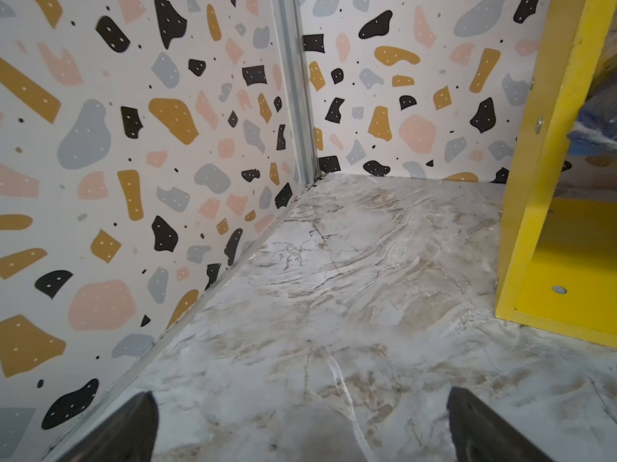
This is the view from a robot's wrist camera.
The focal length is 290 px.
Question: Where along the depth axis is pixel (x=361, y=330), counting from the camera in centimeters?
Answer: Roughly 25.4cm.

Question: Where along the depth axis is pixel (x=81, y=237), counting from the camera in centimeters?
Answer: Roughly 26.7cm.

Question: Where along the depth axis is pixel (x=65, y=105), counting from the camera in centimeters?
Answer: Roughly 25.1cm.

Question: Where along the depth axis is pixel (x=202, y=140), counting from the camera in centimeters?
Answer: Roughly 37.7cm.

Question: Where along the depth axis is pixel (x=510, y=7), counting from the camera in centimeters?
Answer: Roughly 37.1cm.

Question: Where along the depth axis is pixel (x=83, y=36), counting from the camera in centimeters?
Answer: Roughly 25.9cm.

